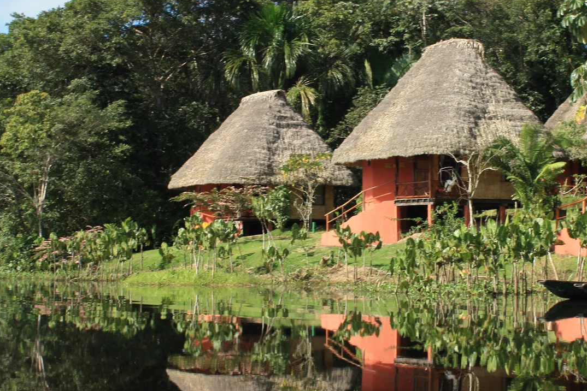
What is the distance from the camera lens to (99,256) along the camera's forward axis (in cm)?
2565

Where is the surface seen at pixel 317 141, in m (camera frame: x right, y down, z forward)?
(0.75, -1.67, 28.28)

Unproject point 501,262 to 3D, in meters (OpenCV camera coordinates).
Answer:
(3.61, 1.18, 15.84)

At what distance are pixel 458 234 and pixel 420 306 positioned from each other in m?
1.55

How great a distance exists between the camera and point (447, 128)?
2101 centimetres

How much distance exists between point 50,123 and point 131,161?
4651 mm

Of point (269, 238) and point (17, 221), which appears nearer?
point (269, 238)

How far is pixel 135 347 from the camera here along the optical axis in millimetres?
10968

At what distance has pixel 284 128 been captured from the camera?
27.9 meters

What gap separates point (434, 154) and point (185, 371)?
13626 mm

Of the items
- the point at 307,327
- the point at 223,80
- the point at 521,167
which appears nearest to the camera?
the point at 307,327

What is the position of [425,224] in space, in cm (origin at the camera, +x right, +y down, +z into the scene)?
(314, 68, 2184)

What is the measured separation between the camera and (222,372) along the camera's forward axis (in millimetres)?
8857

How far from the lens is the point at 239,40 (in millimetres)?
32290

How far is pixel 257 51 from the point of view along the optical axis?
102ft

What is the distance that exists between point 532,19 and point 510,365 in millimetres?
21691

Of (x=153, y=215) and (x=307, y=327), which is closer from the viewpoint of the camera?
(x=307, y=327)

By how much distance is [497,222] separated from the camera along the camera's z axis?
18924 mm

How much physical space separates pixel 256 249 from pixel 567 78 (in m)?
11.6

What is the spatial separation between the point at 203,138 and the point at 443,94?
13.4m

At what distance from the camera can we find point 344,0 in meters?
36.5

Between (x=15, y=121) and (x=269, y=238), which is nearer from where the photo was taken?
(x=269, y=238)

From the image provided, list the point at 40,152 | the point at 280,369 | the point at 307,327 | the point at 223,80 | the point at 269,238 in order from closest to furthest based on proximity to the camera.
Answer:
1. the point at 280,369
2. the point at 307,327
3. the point at 269,238
4. the point at 40,152
5. the point at 223,80
